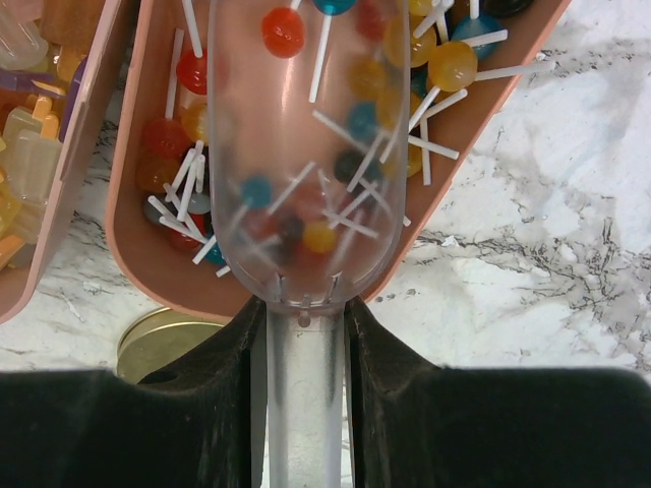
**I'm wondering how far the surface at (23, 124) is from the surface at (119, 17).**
Just about 0.049 m.

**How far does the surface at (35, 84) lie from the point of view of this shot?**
That's 0.111 m.

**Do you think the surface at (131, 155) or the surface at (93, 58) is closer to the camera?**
The surface at (93, 58) is closest.

